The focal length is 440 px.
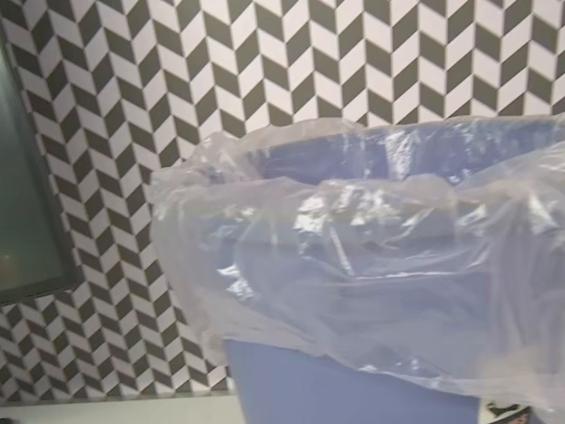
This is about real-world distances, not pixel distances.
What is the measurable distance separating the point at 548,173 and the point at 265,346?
11.3 cm

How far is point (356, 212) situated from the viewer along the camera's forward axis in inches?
5.31

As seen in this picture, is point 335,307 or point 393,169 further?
point 393,169

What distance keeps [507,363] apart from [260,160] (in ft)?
0.787

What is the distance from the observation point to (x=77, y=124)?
48.9 centimetres

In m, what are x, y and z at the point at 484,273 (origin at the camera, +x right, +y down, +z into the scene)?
(0.062, 0.018, 0.133)

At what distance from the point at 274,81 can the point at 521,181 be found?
0.361 metres

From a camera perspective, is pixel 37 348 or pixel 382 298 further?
pixel 37 348

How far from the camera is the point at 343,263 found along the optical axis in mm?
136

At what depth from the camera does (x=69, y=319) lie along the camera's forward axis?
0.545 m

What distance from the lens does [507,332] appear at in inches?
5.61

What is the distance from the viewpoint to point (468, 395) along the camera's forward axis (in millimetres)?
151

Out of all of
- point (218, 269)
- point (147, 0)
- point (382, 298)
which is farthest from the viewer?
point (147, 0)

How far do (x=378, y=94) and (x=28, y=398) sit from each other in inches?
22.57

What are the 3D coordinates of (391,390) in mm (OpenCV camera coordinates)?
(43, 65, 161)

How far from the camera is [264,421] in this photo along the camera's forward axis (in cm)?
20.0

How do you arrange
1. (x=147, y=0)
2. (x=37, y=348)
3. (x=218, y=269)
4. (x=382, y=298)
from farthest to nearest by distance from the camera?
(x=37, y=348) > (x=147, y=0) > (x=218, y=269) > (x=382, y=298)

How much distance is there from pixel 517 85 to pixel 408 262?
388 millimetres

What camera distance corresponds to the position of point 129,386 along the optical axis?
56.5cm

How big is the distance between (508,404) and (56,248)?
0.283 metres

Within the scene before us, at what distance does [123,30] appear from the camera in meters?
0.465

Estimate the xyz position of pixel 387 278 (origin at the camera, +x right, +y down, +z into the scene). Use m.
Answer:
(0.033, 0.020, 0.134)

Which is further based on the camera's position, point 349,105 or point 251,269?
point 349,105
